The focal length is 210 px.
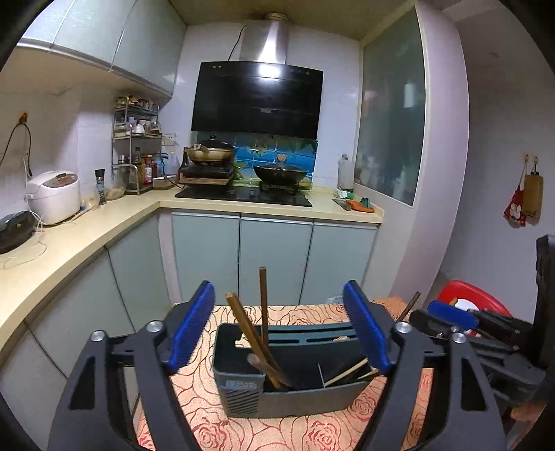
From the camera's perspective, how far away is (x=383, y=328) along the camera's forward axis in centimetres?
7.3

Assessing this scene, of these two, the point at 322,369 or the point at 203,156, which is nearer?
the point at 322,369

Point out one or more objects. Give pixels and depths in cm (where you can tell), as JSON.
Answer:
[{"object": "dark grey utensil holder", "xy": [298, 396], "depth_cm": 21.0}, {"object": "kitchen counter", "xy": [86, 236]}, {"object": "rice cooker", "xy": [53, 196]}, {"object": "rose-patterned tablecloth", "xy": [278, 434]}]

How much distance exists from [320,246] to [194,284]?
76.0 centimetres

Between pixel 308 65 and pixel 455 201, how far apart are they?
1341mm

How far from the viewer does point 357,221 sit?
1083 mm

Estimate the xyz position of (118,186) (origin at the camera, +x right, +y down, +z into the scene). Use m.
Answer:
(-0.908, -0.252, 0.960)

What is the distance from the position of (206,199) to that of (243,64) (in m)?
0.960

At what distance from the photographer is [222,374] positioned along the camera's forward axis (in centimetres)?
18.0

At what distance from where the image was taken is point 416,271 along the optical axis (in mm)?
904

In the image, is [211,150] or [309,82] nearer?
[211,150]

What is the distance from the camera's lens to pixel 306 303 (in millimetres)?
1265

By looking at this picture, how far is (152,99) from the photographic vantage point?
1109 mm

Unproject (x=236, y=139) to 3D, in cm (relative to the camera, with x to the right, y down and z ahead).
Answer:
(-29.3, -65.0, 141.1)

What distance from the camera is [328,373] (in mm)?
262

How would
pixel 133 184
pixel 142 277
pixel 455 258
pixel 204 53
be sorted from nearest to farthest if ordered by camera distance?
pixel 142 277 < pixel 133 184 < pixel 204 53 < pixel 455 258

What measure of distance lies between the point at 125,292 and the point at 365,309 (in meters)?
0.921

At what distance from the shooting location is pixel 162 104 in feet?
4.080
